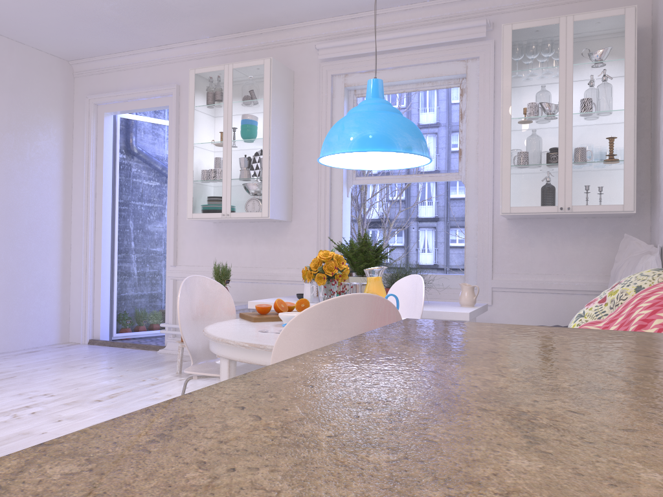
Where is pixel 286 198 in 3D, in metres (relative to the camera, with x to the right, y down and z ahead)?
(-0.38, -0.43, 4.90)

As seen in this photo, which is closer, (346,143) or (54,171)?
(346,143)

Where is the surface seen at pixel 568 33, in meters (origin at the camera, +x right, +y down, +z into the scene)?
(1.55, -1.40, 3.76)

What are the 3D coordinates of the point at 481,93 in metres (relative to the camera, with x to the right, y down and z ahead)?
(1.14, -1.18, 4.36)

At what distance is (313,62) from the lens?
4.94 m

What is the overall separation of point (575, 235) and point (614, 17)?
1442mm

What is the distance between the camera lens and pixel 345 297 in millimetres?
1513

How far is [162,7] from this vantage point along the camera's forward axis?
4.64m

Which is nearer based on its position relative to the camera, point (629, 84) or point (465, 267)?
point (629, 84)

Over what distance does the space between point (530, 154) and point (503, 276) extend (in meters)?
0.94

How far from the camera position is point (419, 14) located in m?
4.55

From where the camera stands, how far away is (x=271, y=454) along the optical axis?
288 millimetres

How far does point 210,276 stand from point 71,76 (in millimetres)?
2707

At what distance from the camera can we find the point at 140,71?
5.69m

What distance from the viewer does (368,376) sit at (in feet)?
1.56

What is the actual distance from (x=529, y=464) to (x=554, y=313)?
13.6 ft

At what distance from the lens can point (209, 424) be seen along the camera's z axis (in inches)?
13.3

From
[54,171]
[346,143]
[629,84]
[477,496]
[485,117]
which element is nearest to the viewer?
[477,496]

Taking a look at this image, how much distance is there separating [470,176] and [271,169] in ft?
5.17

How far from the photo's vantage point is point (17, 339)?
5.46 m

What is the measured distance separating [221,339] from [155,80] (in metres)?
4.22

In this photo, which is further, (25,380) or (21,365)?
(21,365)

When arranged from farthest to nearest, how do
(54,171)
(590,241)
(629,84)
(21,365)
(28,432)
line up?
1. (54,171)
2. (21,365)
3. (590,241)
4. (629,84)
5. (28,432)
